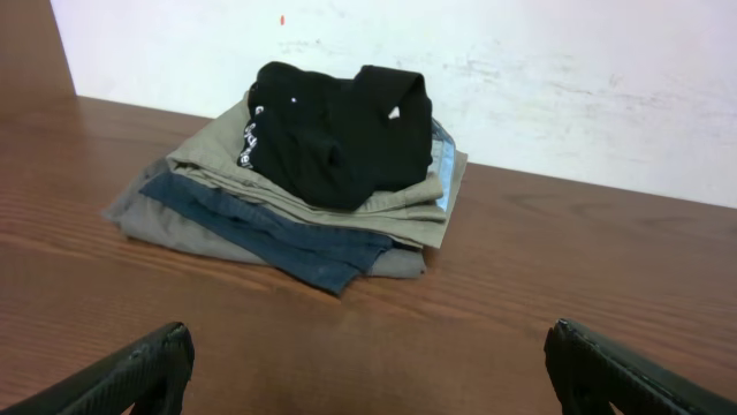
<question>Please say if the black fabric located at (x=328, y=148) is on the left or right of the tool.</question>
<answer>Left</answer>
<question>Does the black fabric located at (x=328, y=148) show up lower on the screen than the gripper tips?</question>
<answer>No</answer>
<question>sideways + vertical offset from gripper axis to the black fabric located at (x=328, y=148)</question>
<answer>0.038m left, then 0.028m down</answer>
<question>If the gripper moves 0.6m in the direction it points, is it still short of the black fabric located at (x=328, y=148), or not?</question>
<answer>No</answer>
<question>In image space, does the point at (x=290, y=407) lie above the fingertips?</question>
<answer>No</answer>
